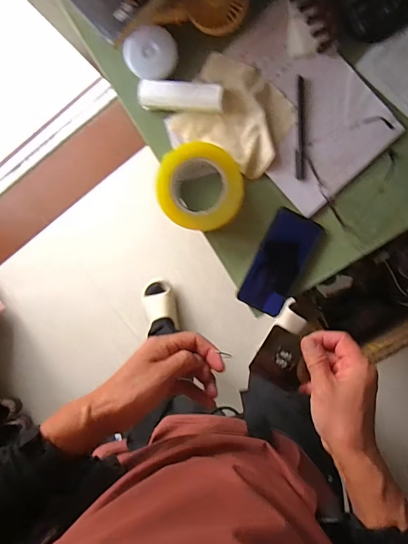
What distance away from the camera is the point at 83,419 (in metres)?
0.378

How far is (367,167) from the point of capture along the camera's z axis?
0.565 meters

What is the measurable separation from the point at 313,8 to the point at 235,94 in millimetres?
157

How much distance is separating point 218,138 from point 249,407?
0.410 metres

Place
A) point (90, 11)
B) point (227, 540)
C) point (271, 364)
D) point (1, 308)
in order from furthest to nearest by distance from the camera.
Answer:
point (1, 308), point (90, 11), point (271, 364), point (227, 540)

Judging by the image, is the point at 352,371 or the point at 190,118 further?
the point at 190,118

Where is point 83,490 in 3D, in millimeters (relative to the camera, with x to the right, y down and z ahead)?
(-113, 212, 382)

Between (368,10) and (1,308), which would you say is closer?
(368,10)

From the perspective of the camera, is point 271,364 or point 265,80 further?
point 265,80

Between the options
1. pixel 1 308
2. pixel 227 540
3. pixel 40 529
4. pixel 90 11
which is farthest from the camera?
pixel 1 308

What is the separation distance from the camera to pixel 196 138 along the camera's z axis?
0.606m

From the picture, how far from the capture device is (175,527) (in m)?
0.286

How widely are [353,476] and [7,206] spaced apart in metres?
1.464

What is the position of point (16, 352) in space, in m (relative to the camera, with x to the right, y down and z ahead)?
(-0.658, 0.293, 1.468)

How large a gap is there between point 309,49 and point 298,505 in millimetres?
582

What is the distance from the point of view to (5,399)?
1.442 m

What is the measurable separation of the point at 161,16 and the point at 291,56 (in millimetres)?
193

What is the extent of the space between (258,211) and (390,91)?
25.8 centimetres

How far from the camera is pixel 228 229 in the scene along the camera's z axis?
620 mm

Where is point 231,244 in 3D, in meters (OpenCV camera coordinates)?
(0.049, -0.042, 0.619)

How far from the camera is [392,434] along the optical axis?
1251 mm

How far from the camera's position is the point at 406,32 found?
1.772 feet

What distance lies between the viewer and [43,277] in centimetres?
147.5
